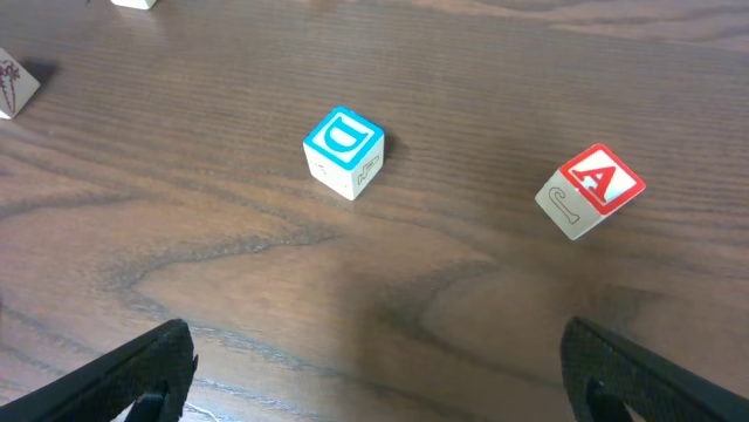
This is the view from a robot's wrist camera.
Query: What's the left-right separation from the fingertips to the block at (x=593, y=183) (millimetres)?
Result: 101mm right
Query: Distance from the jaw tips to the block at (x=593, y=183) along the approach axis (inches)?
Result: ~3.6in
